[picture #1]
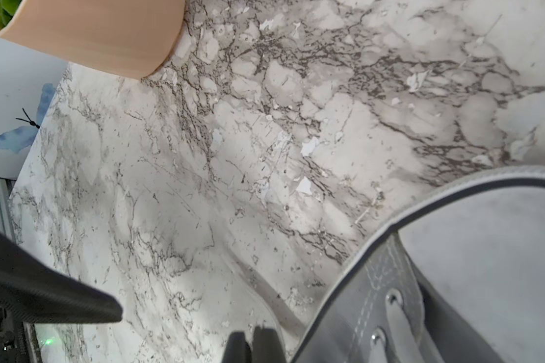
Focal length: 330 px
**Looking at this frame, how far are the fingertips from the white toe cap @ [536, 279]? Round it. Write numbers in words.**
Nine centimetres

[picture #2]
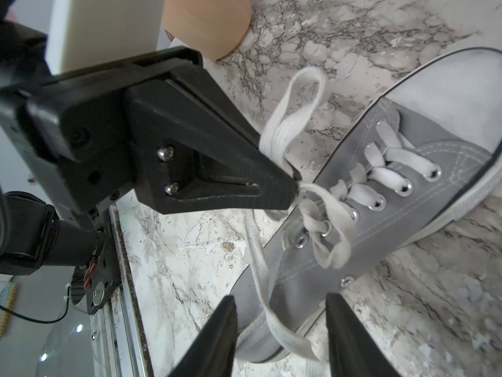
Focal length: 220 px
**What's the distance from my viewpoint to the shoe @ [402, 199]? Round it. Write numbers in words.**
Twelve centimetres

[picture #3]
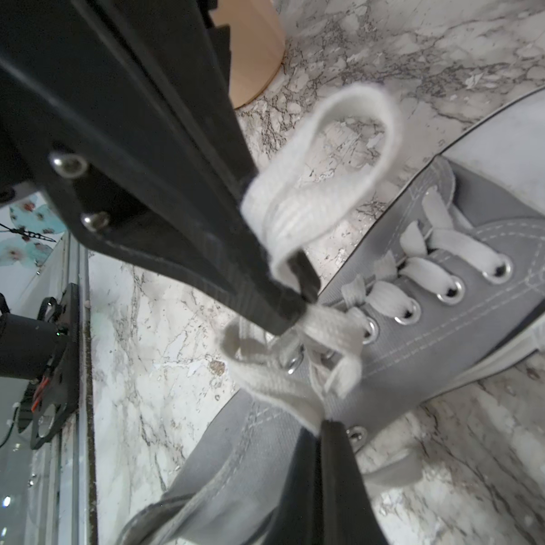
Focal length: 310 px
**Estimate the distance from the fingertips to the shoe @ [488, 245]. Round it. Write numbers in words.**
Eight centimetres

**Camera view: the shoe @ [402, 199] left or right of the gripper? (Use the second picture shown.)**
Right

